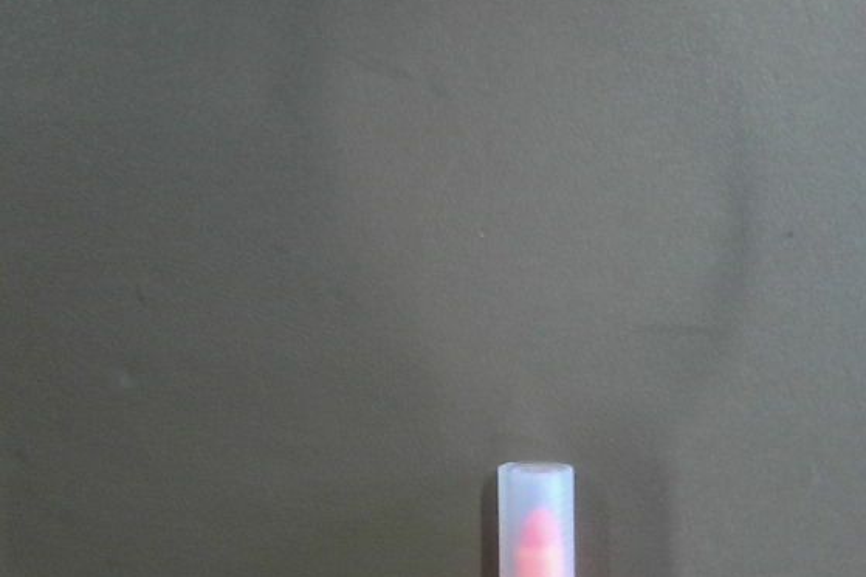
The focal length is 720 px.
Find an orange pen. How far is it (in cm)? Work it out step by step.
Position in the image: (535, 489)
Edge pixels: (499, 573), (573, 572)
Apparent size = sqrt((573 - 499)**2 + (573 - 572)**2) = 74 px
True size ~ 1.5 cm
Distance from the camera = focal length * true size / apparent size = 720 * 1.5 / 74 = 14.6 cm
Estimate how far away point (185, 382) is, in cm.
15.5
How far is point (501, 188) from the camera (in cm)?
15.7
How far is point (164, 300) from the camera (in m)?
0.156
